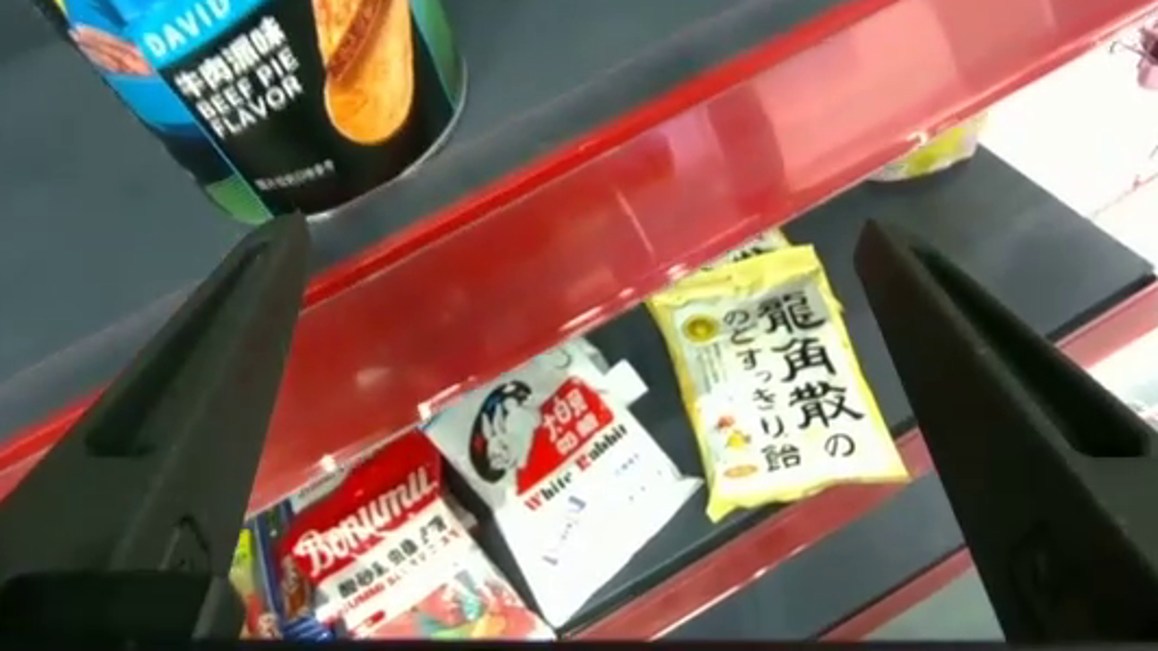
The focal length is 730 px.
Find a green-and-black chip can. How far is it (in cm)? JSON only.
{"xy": [253, 18], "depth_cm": 11.3}
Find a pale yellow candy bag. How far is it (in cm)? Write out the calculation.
Pixel: (775, 401)
Endpoints: (684, 406), (855, 354)
Apparent size = √((855 - 684)² + (406 - 354)²) = 179 px
True size ≈ 12.8 cm
Distance = focal length · true size / apparent size = 730 · 12.8 / 179 = 52.2 cm
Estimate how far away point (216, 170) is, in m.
0.140
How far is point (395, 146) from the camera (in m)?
0.141
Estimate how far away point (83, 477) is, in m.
0.075
